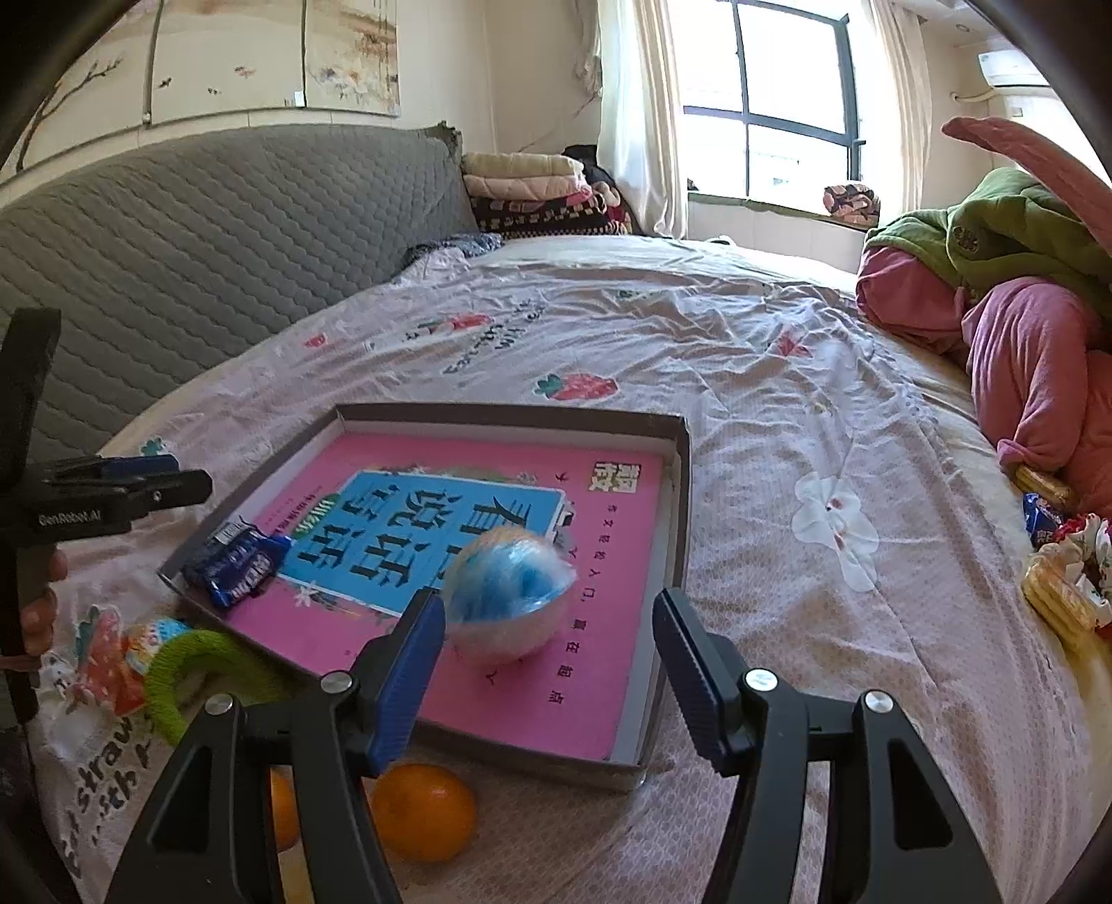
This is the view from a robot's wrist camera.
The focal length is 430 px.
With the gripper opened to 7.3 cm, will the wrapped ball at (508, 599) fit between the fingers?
yes
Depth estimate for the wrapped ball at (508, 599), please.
That's 0.143 m.
